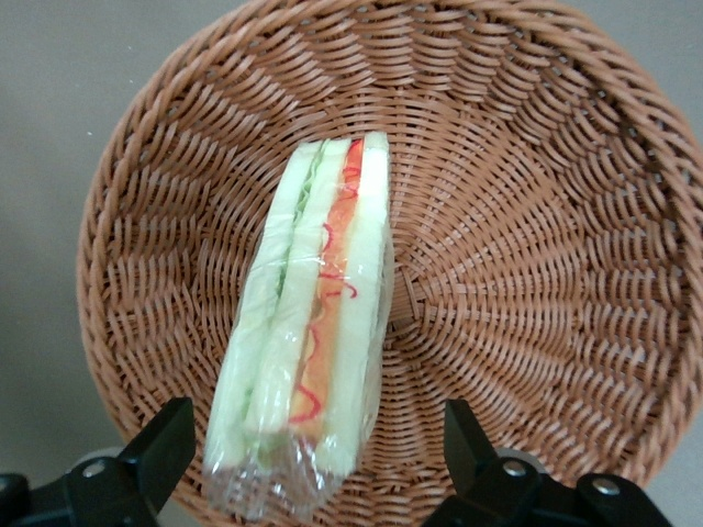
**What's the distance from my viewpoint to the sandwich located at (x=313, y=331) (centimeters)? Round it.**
approximately 14 cm

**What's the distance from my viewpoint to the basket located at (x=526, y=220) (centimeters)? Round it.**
approximately 22 cm

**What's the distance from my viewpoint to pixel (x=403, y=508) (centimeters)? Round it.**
approximately 24 cm

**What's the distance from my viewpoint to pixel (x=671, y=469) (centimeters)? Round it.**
approximately 26 cm

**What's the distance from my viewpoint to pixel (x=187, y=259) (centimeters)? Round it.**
approximately 24 cm

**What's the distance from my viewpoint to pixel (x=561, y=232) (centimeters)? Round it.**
approximately 22 cm

